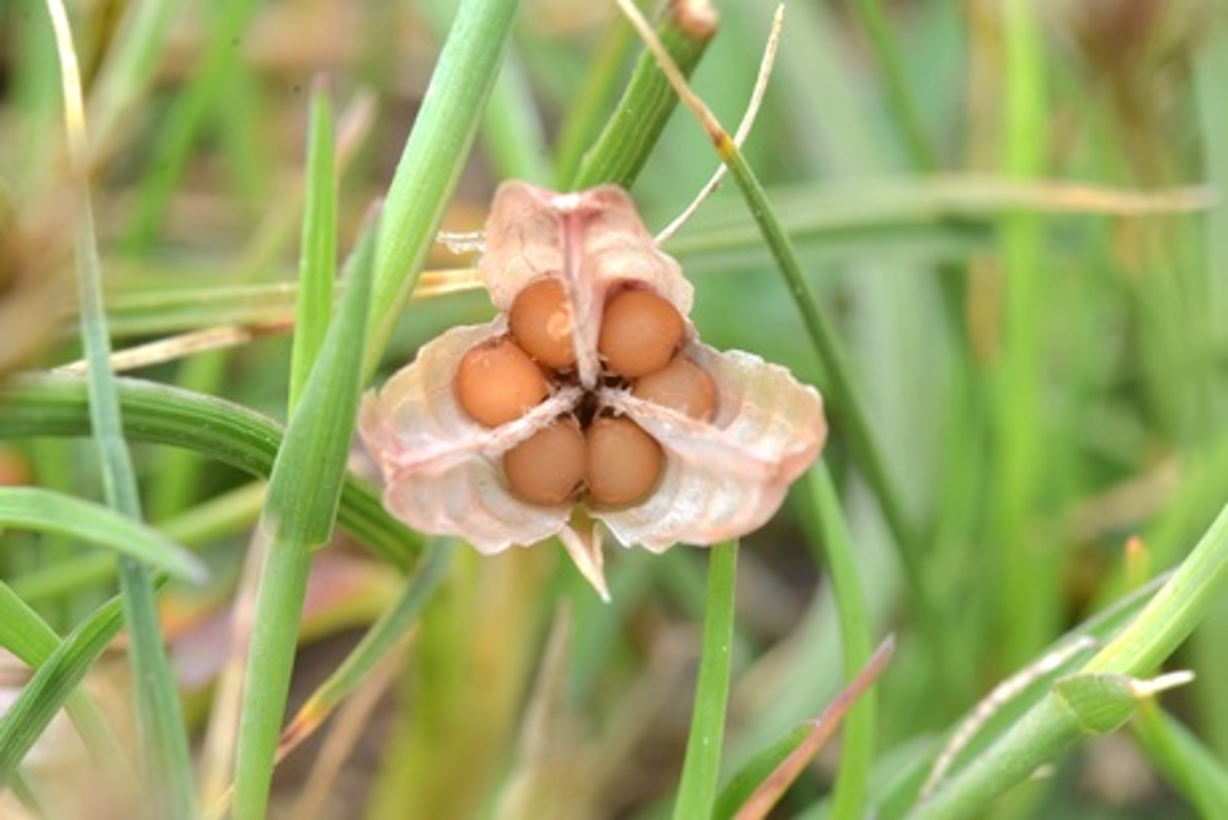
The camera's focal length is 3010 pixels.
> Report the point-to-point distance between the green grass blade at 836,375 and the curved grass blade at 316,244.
0.8 in or so.
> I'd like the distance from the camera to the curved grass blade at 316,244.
Close to 2.7 in.
